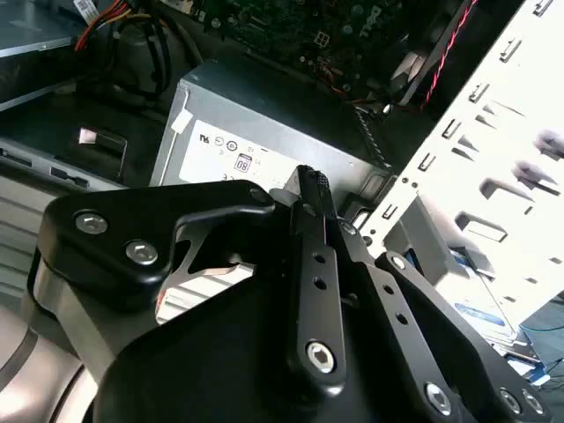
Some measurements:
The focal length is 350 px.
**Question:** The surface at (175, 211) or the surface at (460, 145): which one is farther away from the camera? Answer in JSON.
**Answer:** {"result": "surface at (460, 145)"}

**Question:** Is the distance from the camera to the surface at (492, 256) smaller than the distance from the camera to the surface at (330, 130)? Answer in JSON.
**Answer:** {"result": false}

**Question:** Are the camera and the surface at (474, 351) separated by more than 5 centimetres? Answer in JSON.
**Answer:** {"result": true}

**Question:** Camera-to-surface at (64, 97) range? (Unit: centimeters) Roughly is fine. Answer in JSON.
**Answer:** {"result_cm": 31}

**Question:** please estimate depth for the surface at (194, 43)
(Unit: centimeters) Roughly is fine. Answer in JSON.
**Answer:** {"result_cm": 31}

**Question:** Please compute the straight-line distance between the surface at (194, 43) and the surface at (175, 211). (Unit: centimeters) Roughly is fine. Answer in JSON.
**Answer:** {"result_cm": 27}

